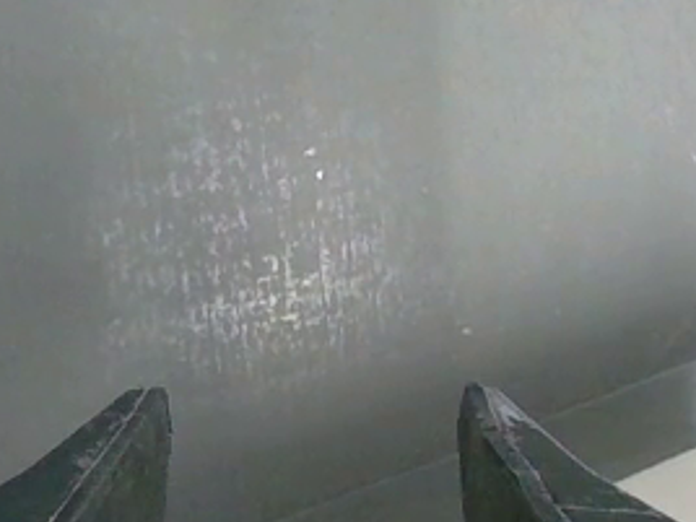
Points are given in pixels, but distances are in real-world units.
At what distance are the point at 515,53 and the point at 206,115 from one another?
0.248 ft

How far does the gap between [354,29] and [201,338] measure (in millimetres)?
70

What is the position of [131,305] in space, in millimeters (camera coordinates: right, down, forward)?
(-41, 8, 192)

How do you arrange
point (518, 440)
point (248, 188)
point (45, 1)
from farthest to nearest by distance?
point (248, 188), point (45, 1), point (518, 440)

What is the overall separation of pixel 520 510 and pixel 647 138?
169 mm

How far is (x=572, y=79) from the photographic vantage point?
23.9 centimetres

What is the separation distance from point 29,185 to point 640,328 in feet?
0.52

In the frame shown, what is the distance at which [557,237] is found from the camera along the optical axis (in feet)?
0.80

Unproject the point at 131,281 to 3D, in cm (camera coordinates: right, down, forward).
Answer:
(-4.1, 0.4, 19.1)

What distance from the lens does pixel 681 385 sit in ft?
0.90

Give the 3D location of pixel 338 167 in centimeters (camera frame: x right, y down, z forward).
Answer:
(-0.2, -1.9, 21.1)

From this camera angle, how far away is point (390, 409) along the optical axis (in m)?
0.23

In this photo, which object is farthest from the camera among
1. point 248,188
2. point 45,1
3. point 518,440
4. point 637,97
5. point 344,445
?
point 637,97

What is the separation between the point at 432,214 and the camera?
0.22 metres

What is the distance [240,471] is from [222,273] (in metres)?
0.04

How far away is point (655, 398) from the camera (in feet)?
0.88

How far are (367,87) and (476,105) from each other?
28 millimetres

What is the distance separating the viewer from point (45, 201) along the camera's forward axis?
0.594 ft

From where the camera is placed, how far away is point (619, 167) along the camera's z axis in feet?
0.82

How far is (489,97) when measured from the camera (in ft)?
0.74

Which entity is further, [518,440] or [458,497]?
[458,497]

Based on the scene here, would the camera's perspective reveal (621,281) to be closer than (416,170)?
No
